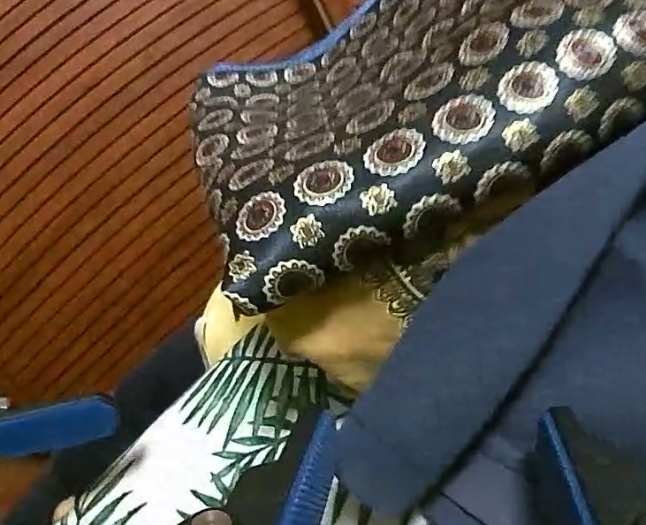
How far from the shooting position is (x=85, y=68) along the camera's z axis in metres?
0.65

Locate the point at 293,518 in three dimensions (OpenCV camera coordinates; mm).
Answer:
(-6, 40, 82)

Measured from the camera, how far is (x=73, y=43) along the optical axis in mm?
634

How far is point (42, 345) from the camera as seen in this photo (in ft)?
2.49

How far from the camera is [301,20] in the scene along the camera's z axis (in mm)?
763

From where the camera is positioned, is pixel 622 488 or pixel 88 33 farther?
pixel 88 33

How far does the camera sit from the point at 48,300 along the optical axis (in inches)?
29.31

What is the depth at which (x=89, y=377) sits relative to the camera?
0.81 metres

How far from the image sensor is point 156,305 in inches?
32.72

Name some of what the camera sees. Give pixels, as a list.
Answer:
- ring-patterned cloth [529,60]

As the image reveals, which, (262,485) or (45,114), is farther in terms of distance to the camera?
(45,114)

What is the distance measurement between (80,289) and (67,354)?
0.356 ft

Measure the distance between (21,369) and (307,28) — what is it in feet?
2.17

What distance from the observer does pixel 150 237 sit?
2.585 ft

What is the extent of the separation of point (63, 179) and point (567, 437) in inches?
29.32

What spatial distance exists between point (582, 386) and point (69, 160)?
72.4 centimetres

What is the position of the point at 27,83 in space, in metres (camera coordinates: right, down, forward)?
(-0.397, -0.230, 0.625)
